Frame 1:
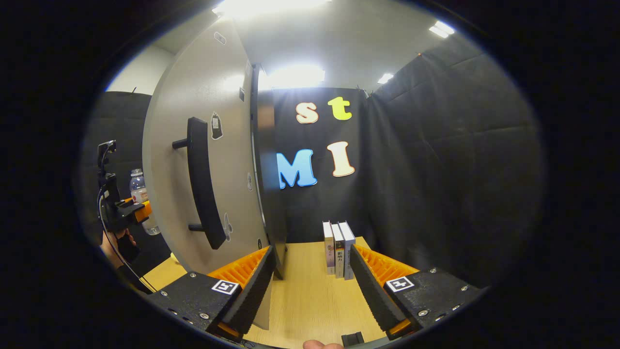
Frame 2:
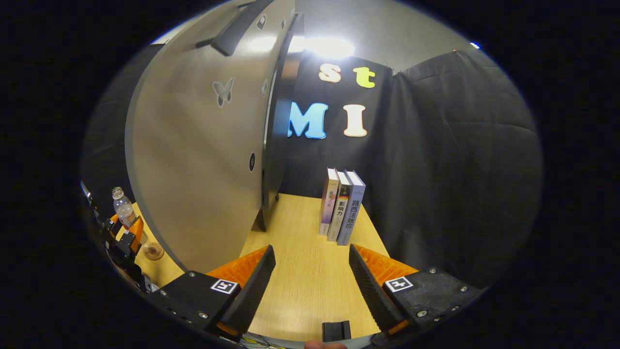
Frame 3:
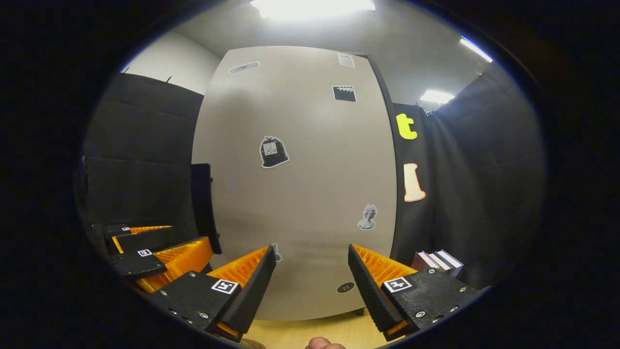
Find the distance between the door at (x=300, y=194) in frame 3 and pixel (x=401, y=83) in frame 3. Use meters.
1.892 m
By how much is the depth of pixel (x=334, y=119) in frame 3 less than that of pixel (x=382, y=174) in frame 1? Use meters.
0.783 m
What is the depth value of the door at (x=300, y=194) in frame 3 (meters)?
0.229 m
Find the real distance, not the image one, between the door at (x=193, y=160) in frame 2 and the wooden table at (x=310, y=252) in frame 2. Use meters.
0.456 m
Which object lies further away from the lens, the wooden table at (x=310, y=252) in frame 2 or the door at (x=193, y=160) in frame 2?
The wooden table
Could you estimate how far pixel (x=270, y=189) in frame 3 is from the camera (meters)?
0.220 m
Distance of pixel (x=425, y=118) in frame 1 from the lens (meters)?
0.649 m
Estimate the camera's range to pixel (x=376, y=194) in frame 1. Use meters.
1.039 m
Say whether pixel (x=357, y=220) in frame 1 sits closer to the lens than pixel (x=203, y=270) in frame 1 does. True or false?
False
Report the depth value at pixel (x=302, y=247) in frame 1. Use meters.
0.769 m
